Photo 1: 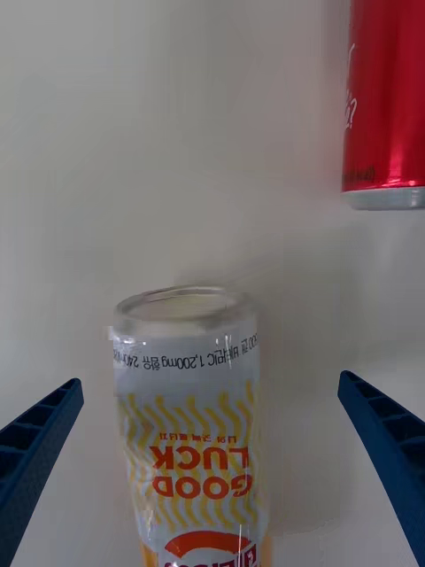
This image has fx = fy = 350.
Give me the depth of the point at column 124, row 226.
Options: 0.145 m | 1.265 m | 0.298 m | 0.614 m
0.145 m

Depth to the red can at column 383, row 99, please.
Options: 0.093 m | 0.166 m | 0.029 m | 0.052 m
0.093 m

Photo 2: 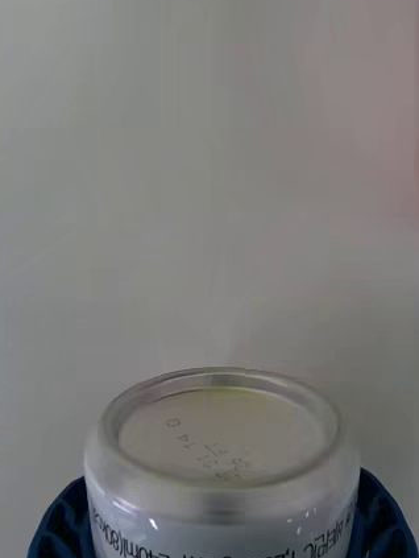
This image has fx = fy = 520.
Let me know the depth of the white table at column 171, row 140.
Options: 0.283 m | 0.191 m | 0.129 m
0.129 m

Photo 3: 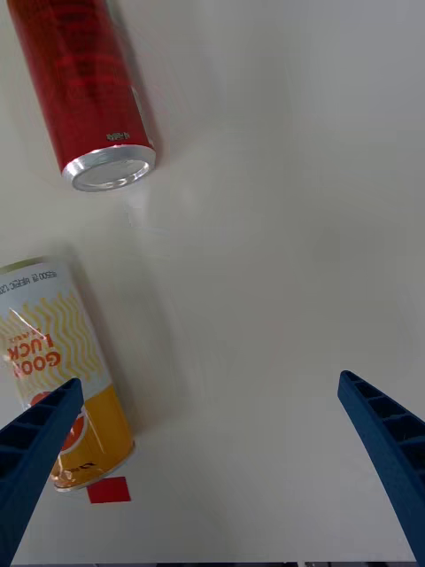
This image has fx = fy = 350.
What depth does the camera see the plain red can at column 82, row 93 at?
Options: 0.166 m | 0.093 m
0.166 m

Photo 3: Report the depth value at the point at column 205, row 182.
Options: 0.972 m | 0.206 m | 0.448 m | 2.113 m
0.206 m

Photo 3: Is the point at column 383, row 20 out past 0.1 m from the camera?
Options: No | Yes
Yes

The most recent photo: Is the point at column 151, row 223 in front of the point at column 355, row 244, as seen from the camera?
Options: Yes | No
No

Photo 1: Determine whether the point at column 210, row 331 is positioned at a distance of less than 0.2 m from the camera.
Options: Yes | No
Yes

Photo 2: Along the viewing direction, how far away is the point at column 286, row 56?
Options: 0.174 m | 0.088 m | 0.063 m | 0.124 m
0.124 m

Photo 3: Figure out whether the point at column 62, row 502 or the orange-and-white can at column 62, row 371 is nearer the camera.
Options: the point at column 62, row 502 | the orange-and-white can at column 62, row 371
the orange-and-white can at column 62, row 371

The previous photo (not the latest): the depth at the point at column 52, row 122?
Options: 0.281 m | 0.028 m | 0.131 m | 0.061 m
0.131 m

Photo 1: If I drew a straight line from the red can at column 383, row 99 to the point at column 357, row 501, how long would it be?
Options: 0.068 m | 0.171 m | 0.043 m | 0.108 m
0.171 m

